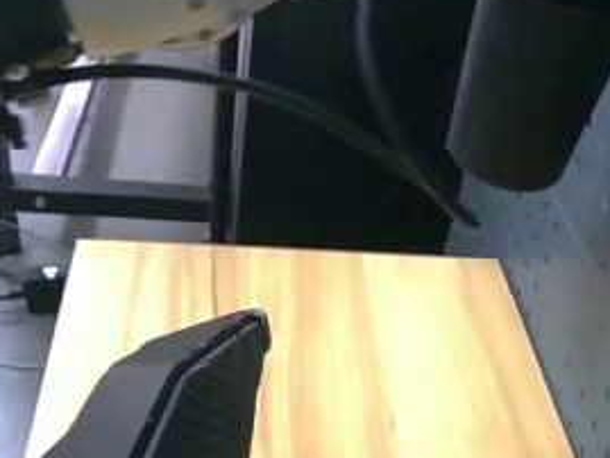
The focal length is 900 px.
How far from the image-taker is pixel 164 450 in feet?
0.249

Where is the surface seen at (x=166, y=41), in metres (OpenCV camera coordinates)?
(-0.044, -0.061, 0.305)

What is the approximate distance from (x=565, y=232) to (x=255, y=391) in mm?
458

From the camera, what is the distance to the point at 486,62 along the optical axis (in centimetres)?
35.2

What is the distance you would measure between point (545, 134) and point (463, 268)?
0.292 meters

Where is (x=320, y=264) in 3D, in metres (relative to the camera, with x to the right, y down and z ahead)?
(0.013, 0.025, 0.639)

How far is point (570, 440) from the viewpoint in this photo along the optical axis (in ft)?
1.637

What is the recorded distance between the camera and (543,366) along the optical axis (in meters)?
0.555

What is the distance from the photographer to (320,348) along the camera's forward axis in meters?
0.561

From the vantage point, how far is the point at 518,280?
2.009 feet

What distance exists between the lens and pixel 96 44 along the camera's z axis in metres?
0.296

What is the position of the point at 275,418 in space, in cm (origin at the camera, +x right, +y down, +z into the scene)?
(-1.5, 10.6, 50.9)

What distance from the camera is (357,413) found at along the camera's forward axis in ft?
1.685

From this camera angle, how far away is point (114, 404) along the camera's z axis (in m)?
0.081

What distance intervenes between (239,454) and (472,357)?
48.2 centimetres
